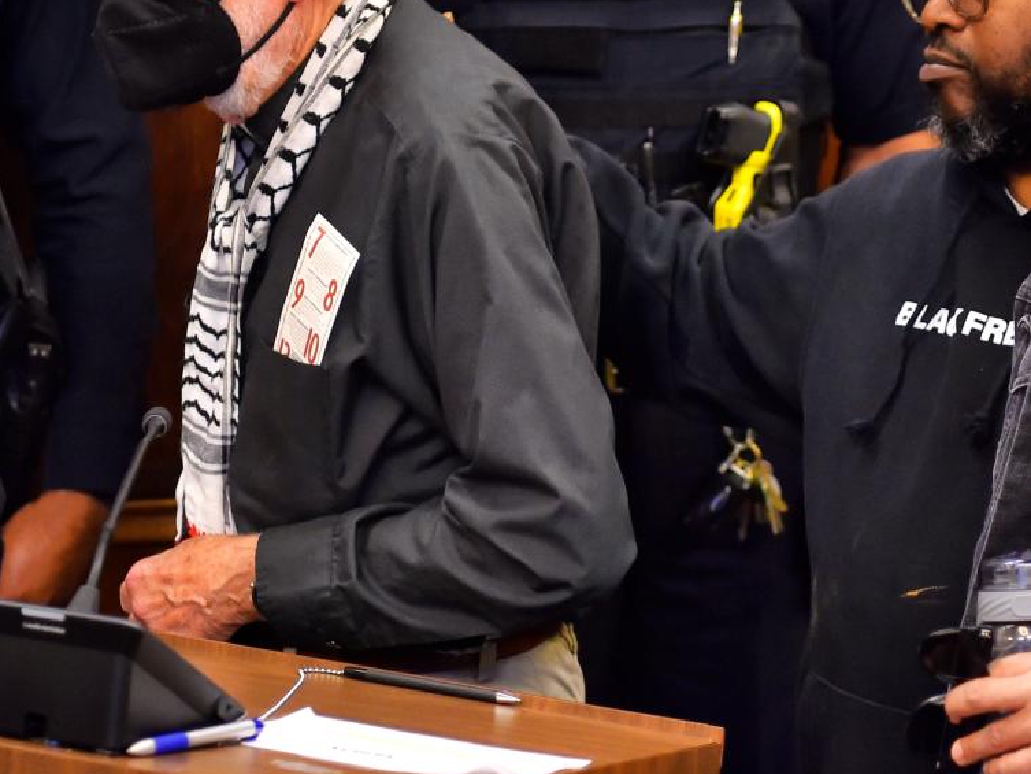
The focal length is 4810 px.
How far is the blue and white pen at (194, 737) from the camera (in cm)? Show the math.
Opposite edges: (125, 753), (262, 727)
True size across the line of sight ≈ 9.8 cm
Apparent size = √((262 - 125)² + (753 - 727)²) = 139 px
Depth = focal length · true size / apparent size = 4810 · 9.8 / 139 = 339.1 cm
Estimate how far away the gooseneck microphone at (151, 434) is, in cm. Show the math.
Opposite edges: (163, 407), (81, 613)
True size across the line of sight ≈ 17.3 cm
Apparent size = √((163 - 81)² + (613 - 407)²) = 222 px
Depth = focal length · true size / apparent size = 4810 · 17.3 / 222 = 374.8 cm
